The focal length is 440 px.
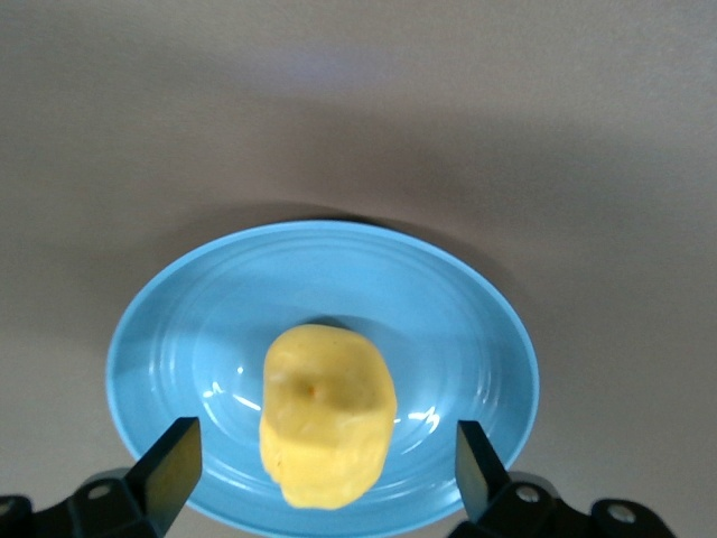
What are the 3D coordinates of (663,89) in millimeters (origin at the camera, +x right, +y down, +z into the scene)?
(117, -70, 166)

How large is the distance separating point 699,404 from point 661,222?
0.393ft

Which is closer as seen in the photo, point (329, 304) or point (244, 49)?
point (244, 49)

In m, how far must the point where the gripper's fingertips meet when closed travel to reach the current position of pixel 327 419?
0.009

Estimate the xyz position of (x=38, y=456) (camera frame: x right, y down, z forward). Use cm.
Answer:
(-19.3, 11.1, 25.7)

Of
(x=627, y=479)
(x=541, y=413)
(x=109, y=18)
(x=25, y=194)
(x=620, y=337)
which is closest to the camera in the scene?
(x=109, y=18)

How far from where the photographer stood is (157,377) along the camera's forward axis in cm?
21.2

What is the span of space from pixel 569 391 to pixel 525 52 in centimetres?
17.3

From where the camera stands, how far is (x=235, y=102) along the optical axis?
168mm

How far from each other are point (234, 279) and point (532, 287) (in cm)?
13.8

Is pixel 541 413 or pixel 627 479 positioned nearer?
pixel 541 413

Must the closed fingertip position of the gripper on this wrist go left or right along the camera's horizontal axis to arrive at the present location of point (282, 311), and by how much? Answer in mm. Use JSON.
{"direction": "left", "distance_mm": 26}

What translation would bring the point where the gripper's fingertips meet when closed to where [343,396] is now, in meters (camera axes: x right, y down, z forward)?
(0.004, -0.009, 0.012)

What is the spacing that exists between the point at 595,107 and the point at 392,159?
0.082 m

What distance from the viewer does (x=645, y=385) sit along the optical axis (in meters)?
0.232

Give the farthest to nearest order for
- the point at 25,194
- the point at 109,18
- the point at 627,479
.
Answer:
1. the point at 627,479
2. the point at 25,194
3. the point at 109,18

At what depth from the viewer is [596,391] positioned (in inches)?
9.23

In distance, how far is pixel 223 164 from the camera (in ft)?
0.587

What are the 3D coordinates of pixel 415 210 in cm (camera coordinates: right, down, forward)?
(2.3, -2.6, 18.8)

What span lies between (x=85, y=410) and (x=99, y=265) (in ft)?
0.317

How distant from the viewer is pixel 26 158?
178mm

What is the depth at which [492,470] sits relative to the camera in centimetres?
11.6

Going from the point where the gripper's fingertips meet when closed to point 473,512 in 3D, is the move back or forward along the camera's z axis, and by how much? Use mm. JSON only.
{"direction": "back", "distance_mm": 40}

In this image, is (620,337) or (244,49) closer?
(244,49)

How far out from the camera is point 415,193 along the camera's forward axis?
185 millimetres

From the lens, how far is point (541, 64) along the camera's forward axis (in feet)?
0.533
